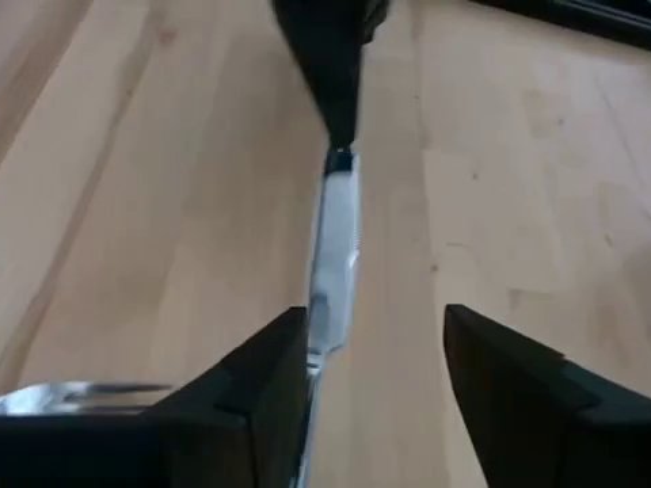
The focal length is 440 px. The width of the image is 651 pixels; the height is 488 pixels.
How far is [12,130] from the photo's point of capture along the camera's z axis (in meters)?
0.23

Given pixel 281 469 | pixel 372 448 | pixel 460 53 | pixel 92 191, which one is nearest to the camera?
pixel 281 469

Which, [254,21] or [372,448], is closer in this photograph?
[372,448]

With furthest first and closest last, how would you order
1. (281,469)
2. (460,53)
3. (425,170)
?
(460,53) → (425,170) → (281,469)

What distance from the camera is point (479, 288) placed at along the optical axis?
9.76 inches

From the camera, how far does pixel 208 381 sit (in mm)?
65

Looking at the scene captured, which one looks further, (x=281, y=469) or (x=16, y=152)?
(x=16, y=152)

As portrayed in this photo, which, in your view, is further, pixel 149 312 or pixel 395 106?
pixel 395 106

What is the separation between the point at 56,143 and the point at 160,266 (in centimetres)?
9.3

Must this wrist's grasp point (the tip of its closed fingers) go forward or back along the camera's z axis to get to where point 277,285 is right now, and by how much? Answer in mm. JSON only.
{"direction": "forward", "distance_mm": 111}

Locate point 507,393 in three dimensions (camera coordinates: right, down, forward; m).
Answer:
(0.031, 0.026, 0.073)

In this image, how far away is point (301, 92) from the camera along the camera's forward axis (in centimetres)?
29.8

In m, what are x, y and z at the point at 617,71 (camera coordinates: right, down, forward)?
(0.285, -0.168, 0.416)

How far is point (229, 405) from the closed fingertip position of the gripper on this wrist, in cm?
5.7

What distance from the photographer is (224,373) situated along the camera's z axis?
0.223ft

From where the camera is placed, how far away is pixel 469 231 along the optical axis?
26.8cm

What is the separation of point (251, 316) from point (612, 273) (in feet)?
0.76

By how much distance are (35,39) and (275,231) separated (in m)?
0.19

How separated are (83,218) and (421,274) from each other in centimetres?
17.7

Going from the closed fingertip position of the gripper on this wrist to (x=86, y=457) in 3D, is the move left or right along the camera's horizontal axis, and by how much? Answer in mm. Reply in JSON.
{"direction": "left", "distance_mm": 32}

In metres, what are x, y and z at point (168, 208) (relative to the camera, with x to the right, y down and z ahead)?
(-0.081, -0.019, 0.229)

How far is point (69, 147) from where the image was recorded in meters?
0.23

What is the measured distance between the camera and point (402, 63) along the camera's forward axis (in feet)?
1.12

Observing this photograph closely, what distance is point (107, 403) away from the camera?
17.7 cm

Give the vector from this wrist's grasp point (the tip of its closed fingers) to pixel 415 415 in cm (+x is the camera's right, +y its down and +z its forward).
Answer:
(3.0, 6.1, 9.4)

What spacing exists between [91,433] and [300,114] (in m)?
0.27

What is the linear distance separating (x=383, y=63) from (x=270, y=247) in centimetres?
19.0
